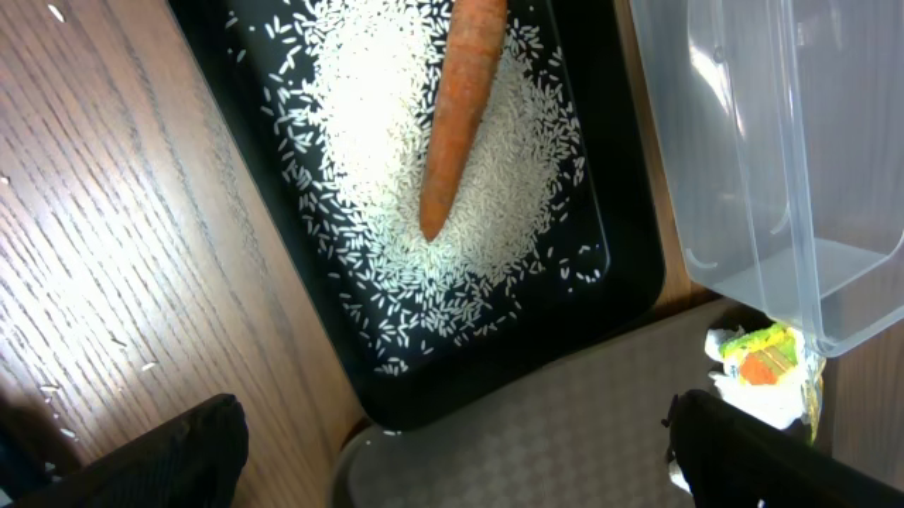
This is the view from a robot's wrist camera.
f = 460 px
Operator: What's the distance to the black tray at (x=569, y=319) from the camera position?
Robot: The camera is 11.5in from the black tray at (x=569, y=319).
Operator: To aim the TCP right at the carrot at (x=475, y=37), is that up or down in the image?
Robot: That's a move up.
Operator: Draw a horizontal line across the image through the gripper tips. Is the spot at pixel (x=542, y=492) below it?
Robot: Yes.
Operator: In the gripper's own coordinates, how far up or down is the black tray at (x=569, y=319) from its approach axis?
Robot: In gripper coordinates, the vertical correction needed to align with the black tray at (x=569, y=319) is 3.7in down.
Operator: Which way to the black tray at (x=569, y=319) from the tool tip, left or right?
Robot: Right.
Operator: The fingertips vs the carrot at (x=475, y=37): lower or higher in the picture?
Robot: The fingertips are lower in the picture.
